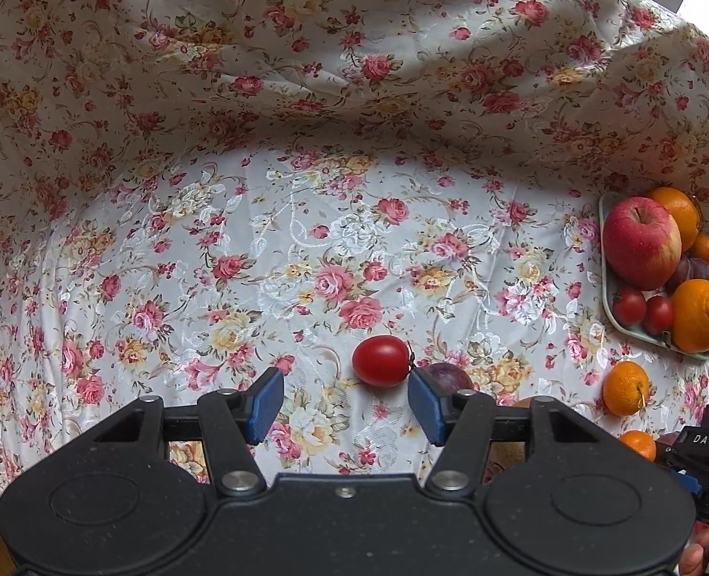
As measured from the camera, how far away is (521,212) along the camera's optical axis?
0.929ft

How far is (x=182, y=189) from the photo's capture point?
291mm

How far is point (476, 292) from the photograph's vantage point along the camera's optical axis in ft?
0.842

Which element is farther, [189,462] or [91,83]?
[91,83]

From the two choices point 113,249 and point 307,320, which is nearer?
point 307,320

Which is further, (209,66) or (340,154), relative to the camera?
(340,154)

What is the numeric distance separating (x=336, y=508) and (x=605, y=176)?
1.221 ft

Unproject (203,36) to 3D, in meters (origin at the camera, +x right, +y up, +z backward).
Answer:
(-0.123, 0.209, -0.220)

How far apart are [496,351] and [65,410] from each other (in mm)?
337

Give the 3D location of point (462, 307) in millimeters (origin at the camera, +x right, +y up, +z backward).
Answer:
(79, -14, -253)

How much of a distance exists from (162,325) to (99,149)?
0.735ft

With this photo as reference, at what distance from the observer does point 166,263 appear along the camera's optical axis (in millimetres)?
266

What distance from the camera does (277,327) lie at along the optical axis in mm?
247

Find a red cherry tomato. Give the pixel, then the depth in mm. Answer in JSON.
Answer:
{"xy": [382, 361], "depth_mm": 216}

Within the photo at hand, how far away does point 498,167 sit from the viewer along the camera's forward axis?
303 mm

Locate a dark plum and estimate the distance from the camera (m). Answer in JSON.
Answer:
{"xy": [451, 375], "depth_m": 0.209}

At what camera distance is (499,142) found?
289mm

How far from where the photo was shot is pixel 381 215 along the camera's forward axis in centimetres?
27.9

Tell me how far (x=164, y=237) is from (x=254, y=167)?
0.101 m
